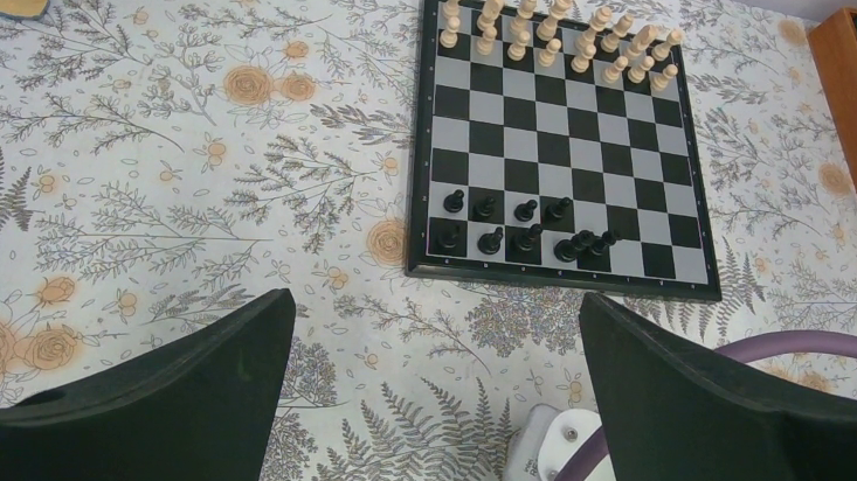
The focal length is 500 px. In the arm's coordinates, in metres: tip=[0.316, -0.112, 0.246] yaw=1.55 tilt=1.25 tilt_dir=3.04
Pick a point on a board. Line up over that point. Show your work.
Board: pixel (541, 134)
Spot straight below the gripper: (368, 381)
Gap right in the image ≈ 0.140 m
Gap up in the image ≈ 0.218 m
Image right, in the arm's axes = (cos(yaw), sin(yaw)) = (cos(1.55), sin(1.55)) = (0.021, 1.000)
Image up, in the arm's axes = (-sin(yaw), cos(yaw)) = (-1.000, 0.021)
Move = gap right · image right + gap up · image up = 0.140 · (0.021, 1.000) + 0.218 · (-1.000, 0.021) = (-0.215, 0.145) m
Goal = tip + move = (0.316, -0.112) + (-0.215, 0.145) = (0.101, 0.033) m
Distance to move = √((-0.215)² + 0.145²) = 0.259 m
Lined up to begin with (within 0.02 m)? 0.259 ≥ 0.02, so no
